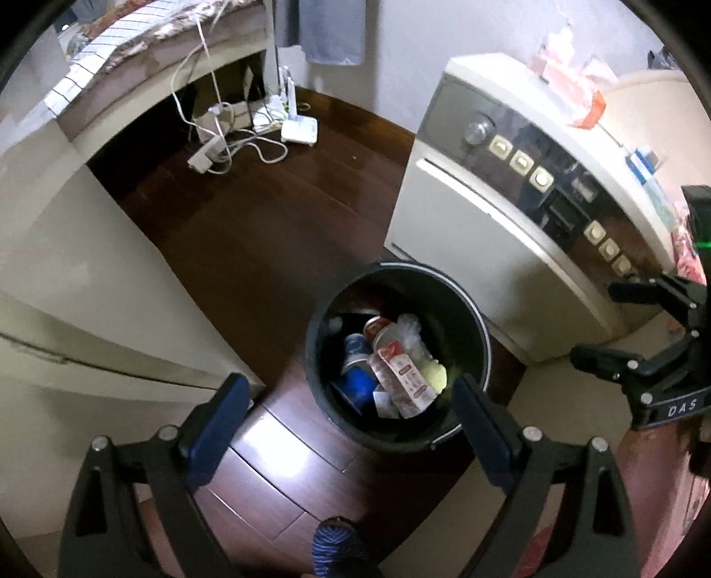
Can you measure the wood floor at [285, 449] to the spot at pixel [184, 341]? In centimeters, please. Roughly is fine. Digits only.
=> 33
Give a pixel on the trash bin, and its distance along the optical axis in centimeters.
=> [471, 311], 34 centimetres
Tell me the distance between the camera and the spot at pixel [487, 278]. In centimeters, please. Roughly is fine. Digits only.
=> 44
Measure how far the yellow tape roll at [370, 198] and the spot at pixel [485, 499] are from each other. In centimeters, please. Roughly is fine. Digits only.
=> No yellow tape roll in this image.
What's the camera depth reading for the spot at pixel [397, 378]? In centimeters, please. Roughly is fine. Digits only.
=> 37
